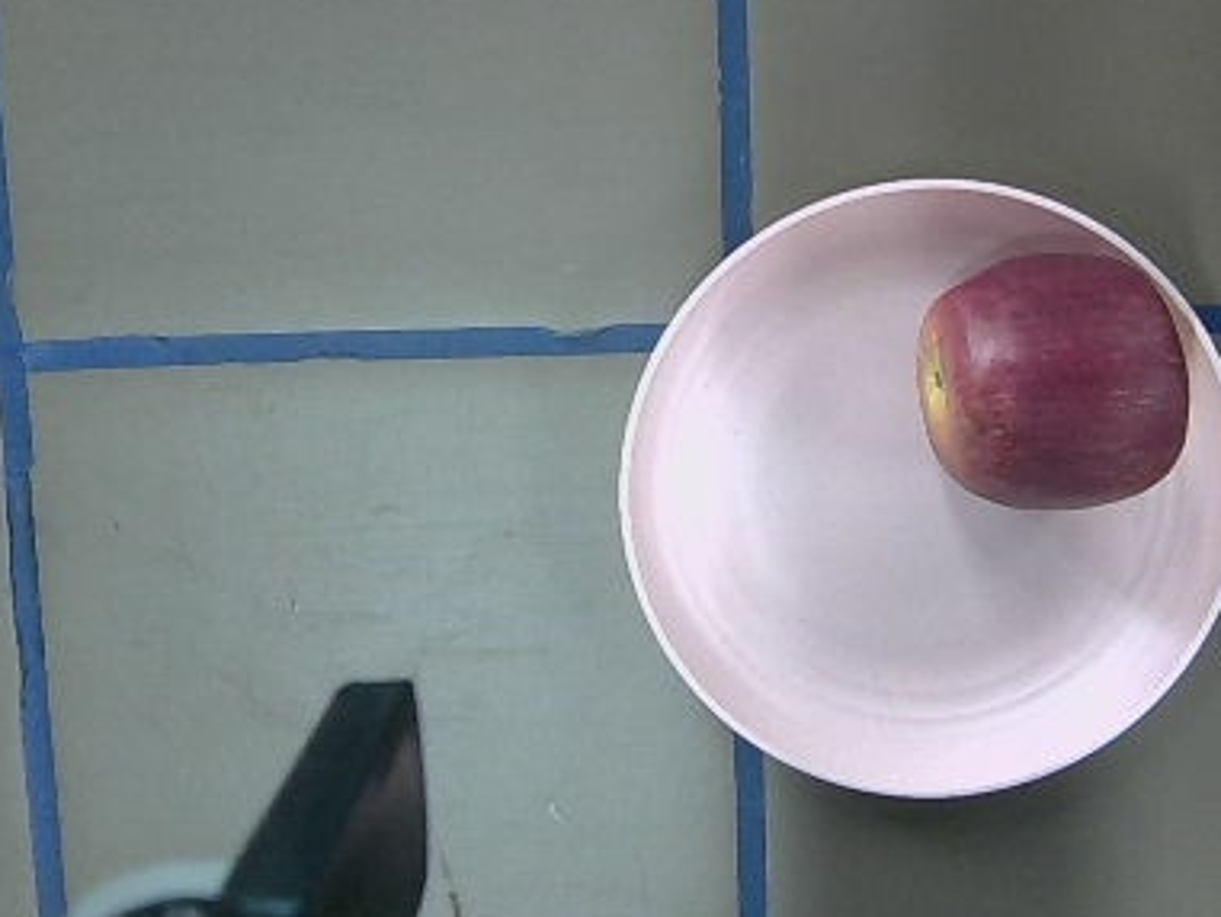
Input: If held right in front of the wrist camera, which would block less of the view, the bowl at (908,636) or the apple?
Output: the apple
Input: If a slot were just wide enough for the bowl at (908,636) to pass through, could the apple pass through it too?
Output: yes
